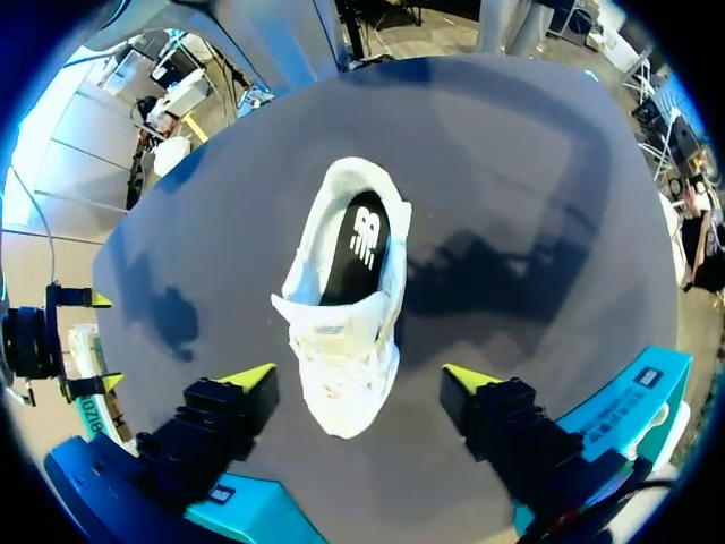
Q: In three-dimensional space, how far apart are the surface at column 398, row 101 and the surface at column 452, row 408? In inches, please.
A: about 14.6in
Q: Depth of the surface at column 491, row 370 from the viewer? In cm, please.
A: about 25.2cm
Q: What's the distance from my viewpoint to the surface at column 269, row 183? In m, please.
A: about 0.306m
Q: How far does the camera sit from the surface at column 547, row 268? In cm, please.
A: about 24.3cm
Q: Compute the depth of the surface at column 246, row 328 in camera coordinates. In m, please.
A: about 0.304m
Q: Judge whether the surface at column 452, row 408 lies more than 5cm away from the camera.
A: yes
